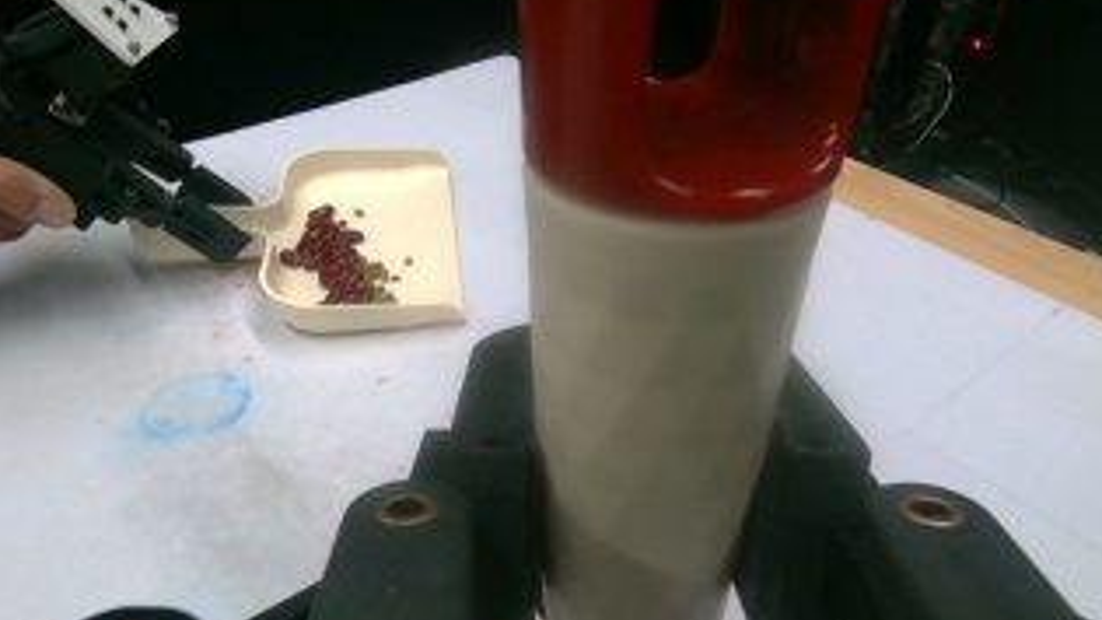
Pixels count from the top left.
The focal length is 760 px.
1. Can u tell how long the blue scribble is
a. 10.6 centimetres b. 4.9 centimetres c. 1.0 centimetres d. 2.2 centimetres
b
